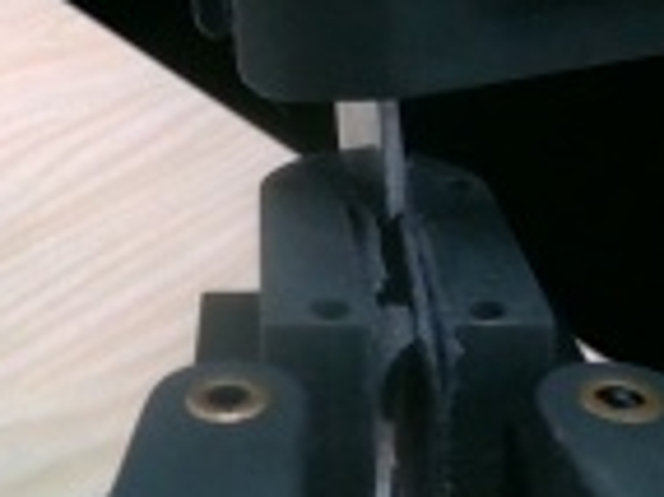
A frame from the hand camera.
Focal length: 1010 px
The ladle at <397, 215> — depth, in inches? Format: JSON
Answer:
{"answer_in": 4.3}
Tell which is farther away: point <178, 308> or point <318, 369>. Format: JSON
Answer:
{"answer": "point <178, 308>"}
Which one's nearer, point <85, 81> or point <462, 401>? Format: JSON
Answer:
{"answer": "point <462, 401>"}
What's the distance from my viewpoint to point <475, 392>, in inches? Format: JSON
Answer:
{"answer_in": 3.7}
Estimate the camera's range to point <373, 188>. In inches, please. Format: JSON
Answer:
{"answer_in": 4.3}
